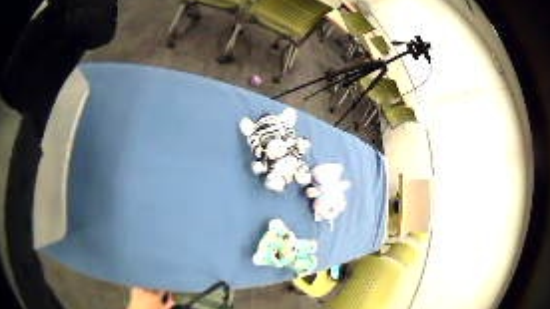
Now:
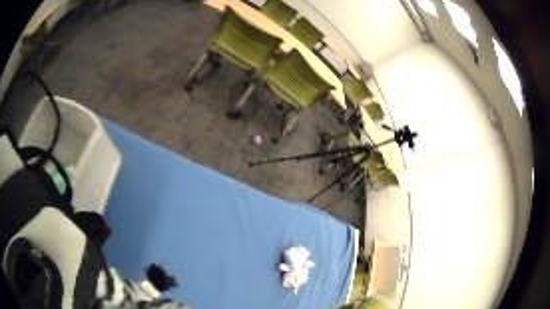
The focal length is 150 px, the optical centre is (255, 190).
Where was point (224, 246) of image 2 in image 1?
[225, 163]
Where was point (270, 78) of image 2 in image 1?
[256, 10]
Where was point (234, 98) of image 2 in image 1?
[222, 44]
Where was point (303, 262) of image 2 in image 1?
[336, 183]
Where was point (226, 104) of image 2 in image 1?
[214, 52]
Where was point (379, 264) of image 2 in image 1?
[411, 200]
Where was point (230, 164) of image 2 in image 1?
hidden
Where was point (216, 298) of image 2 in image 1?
[225, 240]
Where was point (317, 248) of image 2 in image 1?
[348, 169]
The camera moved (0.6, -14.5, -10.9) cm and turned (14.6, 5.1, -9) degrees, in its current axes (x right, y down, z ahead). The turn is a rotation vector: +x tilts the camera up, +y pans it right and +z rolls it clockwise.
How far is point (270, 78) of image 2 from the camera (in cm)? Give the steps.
Match in image 1: (256, 10)
Lens distortion: too large to triangulate
Depth ≈ 88.1 cm
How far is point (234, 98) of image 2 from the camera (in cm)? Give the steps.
Match in image 1: (222, 44)
Lens distortion: too large to triangulate
Depth ≈ 141.5 cm
